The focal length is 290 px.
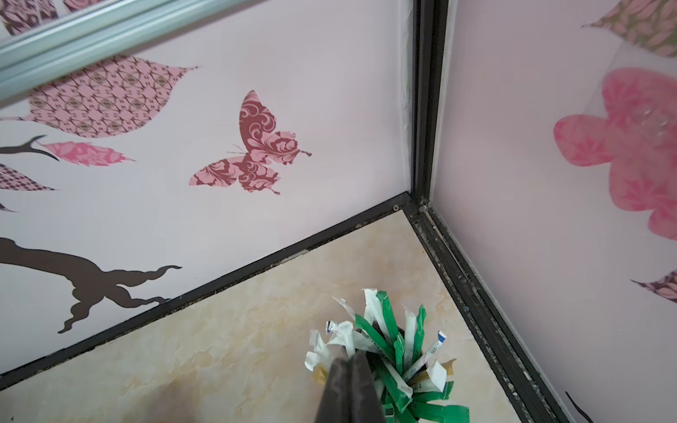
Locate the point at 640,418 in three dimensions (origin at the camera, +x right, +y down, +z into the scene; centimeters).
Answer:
(29.9, 19.1, 28.2)

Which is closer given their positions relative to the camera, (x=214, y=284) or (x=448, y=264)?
(x=448, y=264)

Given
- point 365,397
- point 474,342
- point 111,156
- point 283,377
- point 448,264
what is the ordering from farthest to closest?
1. point 448,264
2. point 283,377
3. point 474,342
4. point 111,156
5. point 365,397

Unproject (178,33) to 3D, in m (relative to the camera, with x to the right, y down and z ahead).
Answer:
(-0.162, -0.170, 0.299)

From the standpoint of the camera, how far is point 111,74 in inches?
12.14

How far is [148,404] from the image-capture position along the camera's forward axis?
19.59 inches

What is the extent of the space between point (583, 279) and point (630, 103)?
6.76 inches

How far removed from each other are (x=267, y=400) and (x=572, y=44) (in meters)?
0.543

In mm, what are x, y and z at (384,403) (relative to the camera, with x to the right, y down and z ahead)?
(44, 168, 276)

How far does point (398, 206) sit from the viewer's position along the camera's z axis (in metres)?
0.602

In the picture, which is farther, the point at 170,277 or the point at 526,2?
the point at 170,277

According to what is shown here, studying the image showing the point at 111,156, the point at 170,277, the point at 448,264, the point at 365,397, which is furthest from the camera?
the point at 170,277

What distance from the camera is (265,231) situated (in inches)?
22.69

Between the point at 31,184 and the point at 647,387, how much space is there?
27.11 inches

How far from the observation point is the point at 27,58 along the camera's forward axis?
0.798ft

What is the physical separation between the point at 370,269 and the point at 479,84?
12.90 inches

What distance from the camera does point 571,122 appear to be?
0.752 feet

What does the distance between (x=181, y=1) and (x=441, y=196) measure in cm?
48.0

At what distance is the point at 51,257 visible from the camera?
459 mm

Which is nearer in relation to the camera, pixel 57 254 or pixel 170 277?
pixel 57 254

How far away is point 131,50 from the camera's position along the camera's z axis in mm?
298

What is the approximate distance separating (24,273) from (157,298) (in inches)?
7.65

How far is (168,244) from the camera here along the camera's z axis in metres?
0.522
